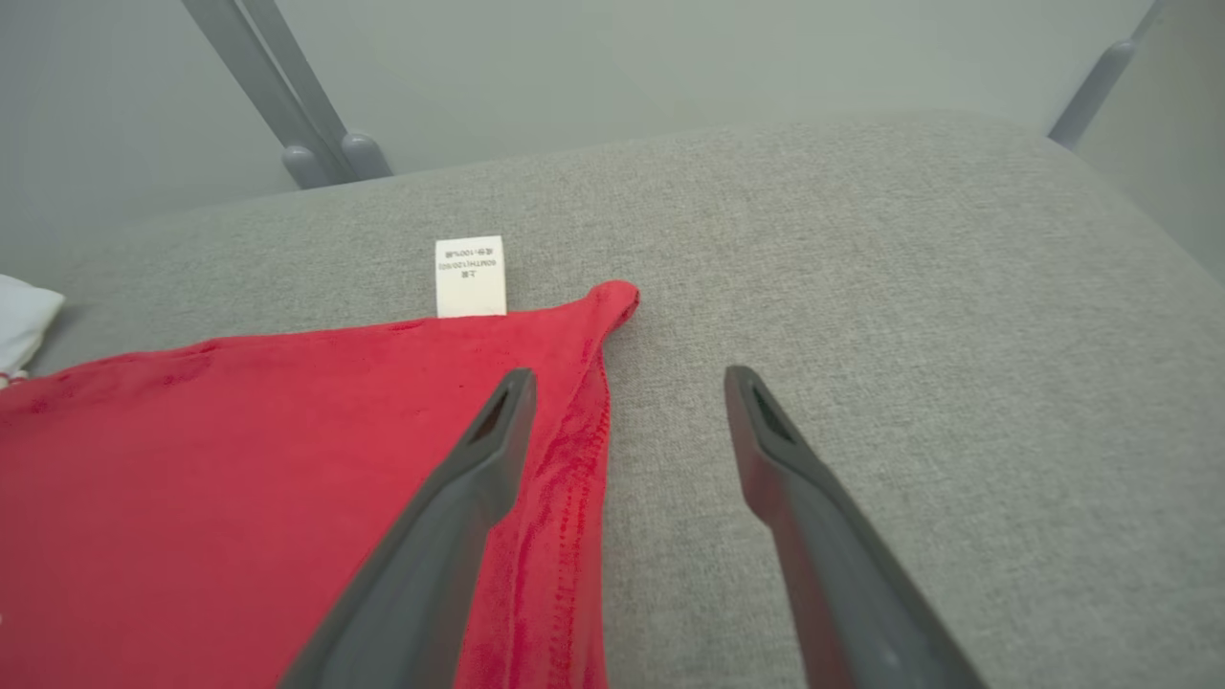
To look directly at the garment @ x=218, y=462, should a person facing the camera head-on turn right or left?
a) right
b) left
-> a
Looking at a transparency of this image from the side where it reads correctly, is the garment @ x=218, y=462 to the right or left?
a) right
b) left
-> b
